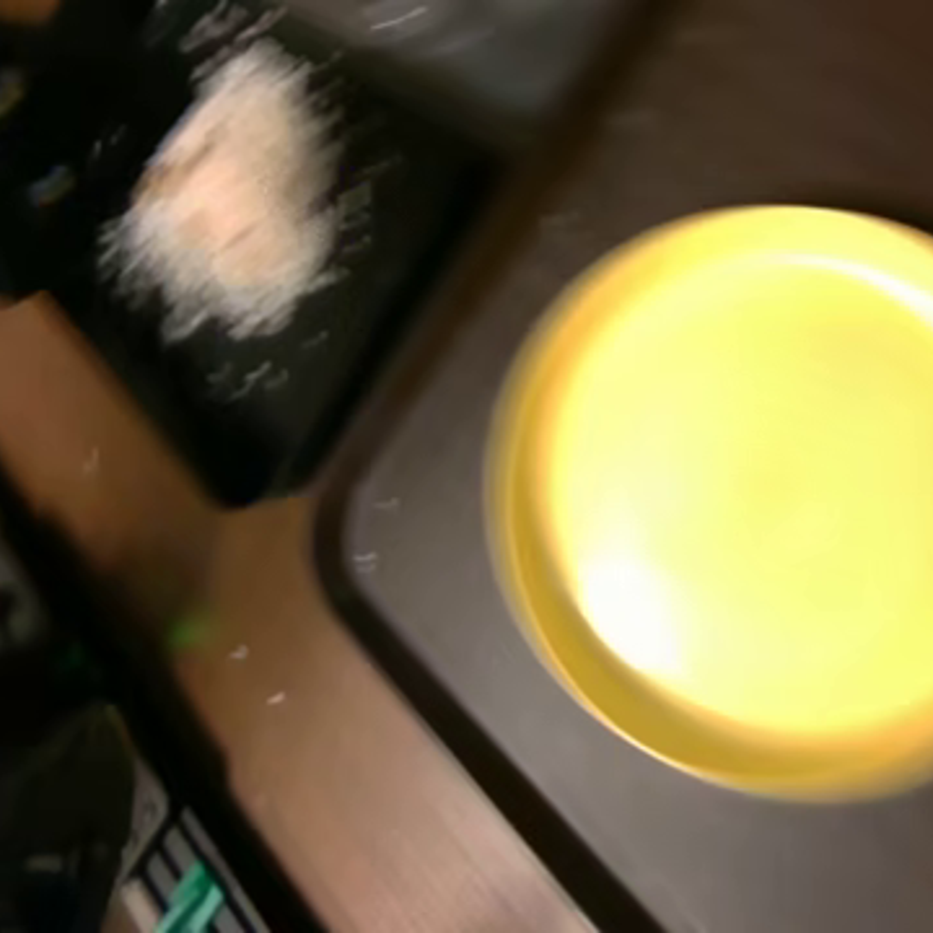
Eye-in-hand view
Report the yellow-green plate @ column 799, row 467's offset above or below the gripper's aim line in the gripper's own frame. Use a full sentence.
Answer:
For the arm to point straight at the yellow-green plate @ column 799, row 467, its up/down shift in the gripper frame is 4.7 centimeters down.
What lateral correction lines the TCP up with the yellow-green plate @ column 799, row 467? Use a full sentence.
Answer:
Measured left/right from the fingertips, the yellow-green plate sits 8.9 centimeters to the right.
